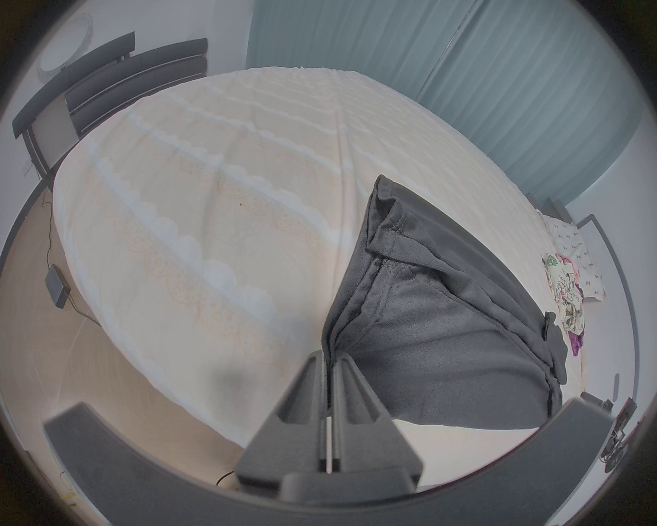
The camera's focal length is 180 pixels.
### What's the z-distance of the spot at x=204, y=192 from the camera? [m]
0.114 m

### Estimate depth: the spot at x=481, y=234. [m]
0.222 m

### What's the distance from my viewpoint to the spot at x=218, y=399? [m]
0.070 m

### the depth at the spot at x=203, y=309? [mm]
86 mm

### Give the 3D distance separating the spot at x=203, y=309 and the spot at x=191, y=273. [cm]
2.4 cm

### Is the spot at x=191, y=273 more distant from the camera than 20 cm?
No

